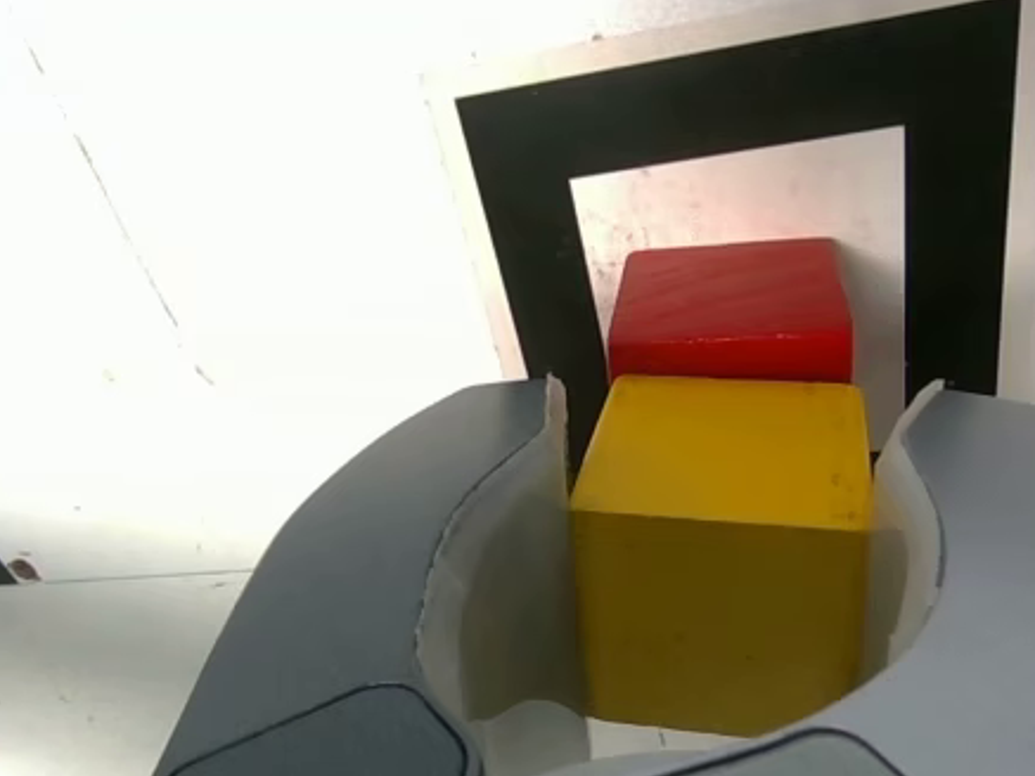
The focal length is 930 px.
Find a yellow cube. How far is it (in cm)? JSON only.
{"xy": [721, 502], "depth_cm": 11.8}
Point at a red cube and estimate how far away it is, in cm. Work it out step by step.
Location: (756, 308)
Edge pixels: (614, 311), (849, 311)
Apparent span = 849 - 614 = 235 px
Physical span ~ 3.9 cm
Depth = focal length * physical span / apparent span = 930 * 3.9 / 235 = 15.4 cm
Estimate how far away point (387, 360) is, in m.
0.21
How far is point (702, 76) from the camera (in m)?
0.16
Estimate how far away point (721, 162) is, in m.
0.17
